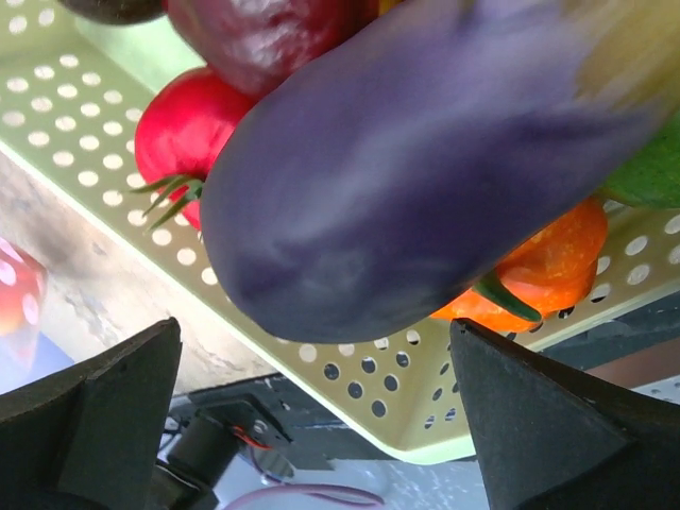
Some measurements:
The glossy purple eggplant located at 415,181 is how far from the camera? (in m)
0.082 m

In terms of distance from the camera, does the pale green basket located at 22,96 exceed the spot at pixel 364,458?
no

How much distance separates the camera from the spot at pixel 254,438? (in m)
0.492 m

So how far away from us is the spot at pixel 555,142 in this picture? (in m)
0.071 m

